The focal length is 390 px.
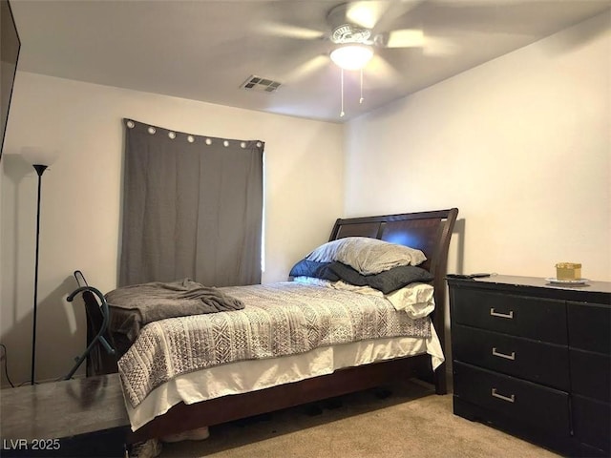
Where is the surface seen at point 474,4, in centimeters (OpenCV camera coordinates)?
(92, -122, 213)

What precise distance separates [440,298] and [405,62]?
1.71m

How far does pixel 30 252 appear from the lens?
9.55ft

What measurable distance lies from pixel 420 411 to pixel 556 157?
180 centimetres

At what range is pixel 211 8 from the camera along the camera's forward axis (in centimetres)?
213

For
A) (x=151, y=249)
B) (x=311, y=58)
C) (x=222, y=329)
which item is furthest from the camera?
(x=151, y=249)

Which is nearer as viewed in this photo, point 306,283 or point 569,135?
point 569,135

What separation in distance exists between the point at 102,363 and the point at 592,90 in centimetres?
312

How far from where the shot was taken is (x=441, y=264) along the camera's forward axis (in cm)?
284

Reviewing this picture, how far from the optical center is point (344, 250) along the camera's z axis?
10.4 ft

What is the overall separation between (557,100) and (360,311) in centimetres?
179

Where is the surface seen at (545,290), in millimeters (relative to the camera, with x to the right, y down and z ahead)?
(1201, 308, 1963)

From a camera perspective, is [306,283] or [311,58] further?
[306,283]

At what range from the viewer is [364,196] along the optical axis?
4016 mm

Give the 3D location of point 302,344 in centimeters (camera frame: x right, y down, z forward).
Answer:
(-2, 66, 222)

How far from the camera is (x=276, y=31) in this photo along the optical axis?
2377 millimetres

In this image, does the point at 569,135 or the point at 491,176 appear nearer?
the point at 569,135

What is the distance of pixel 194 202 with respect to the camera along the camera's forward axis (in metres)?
3.47

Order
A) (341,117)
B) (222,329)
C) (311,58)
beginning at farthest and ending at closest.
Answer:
(341,117) → (311,58) → (222,329)

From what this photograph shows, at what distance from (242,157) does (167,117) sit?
2.41 ft

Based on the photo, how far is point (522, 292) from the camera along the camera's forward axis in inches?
81.5

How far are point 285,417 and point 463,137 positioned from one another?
238 cm

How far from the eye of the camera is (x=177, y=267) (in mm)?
3373
